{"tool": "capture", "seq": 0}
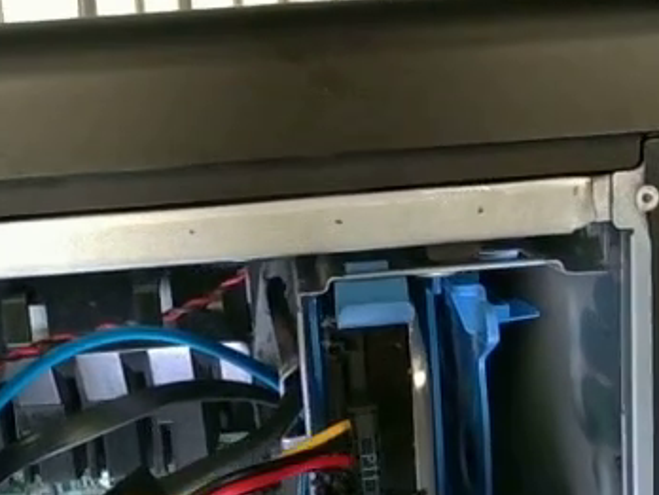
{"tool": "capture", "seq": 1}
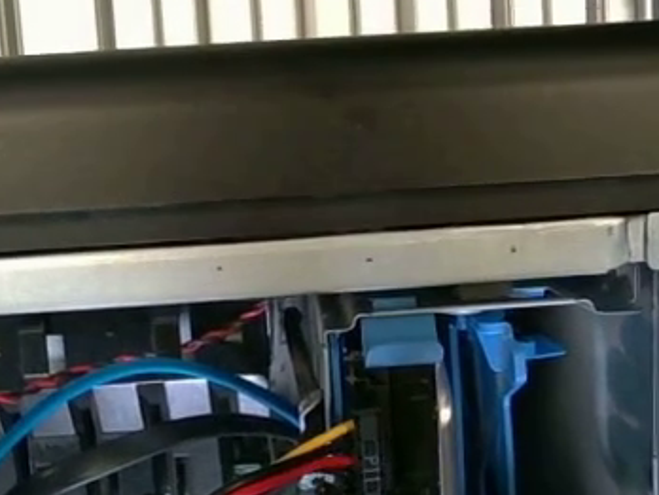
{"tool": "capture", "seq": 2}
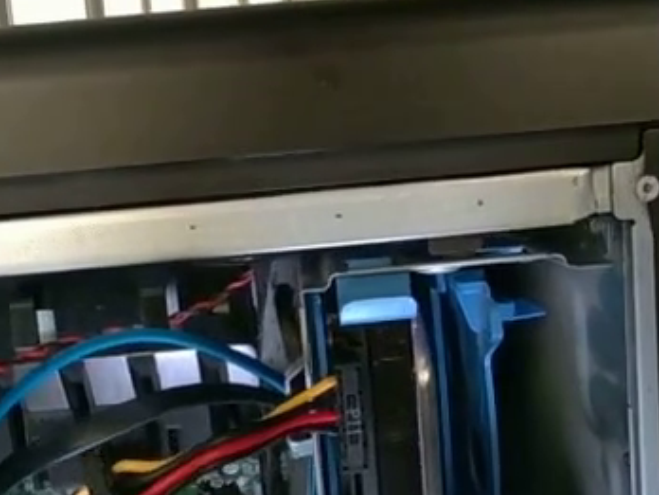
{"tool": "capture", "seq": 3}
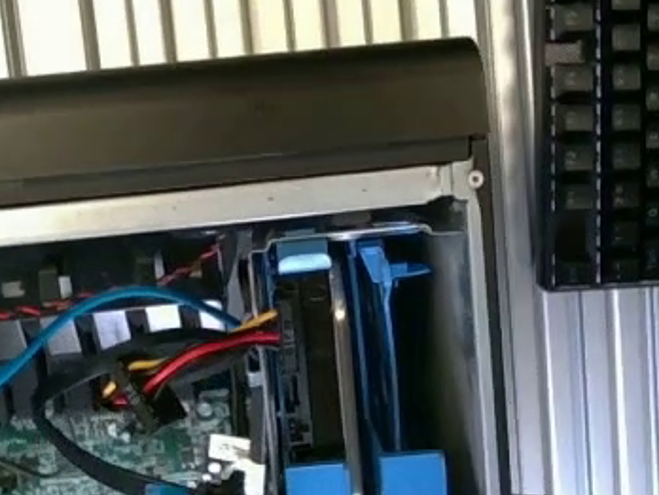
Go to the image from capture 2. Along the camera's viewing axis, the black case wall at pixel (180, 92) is 14.0 cm out.
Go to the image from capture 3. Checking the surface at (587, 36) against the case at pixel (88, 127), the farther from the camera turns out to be the surface at (587, 36).
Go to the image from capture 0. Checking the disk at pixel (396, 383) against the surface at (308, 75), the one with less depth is the surface at (308, 75).
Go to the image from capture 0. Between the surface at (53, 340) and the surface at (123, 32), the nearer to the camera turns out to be the surface at (123, 32).
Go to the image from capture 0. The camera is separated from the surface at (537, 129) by 14.3 cm.
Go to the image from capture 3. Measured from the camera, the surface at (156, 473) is 38.0 cm away.
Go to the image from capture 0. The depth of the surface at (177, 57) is 13.9 cm.
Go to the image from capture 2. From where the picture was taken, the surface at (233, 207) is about 14.3 cm away.
